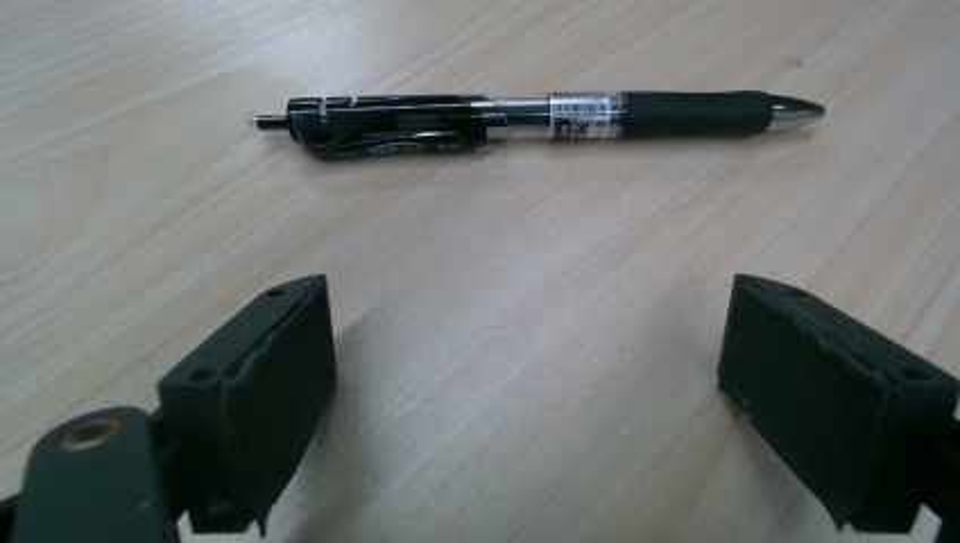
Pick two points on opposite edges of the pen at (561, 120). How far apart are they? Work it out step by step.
True span: about 15.0 cm
Opposite edges: (261, 130), (825, 113)
Span in pixels = sqrt((825 - 261)^2 + (130 - 113)^2) = 564 px
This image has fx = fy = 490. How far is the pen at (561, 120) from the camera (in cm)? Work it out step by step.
Distance = focal length * true span / span in pixels = 490 * 15.0 / 564 = 13.0 cm
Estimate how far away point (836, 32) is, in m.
0.16
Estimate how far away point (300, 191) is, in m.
0.12
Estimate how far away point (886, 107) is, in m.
0.14
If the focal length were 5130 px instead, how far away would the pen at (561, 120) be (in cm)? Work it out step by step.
Distance = focal length * true span / span in pixels = 5130 * 15.0 / 564 = 136.4 cm
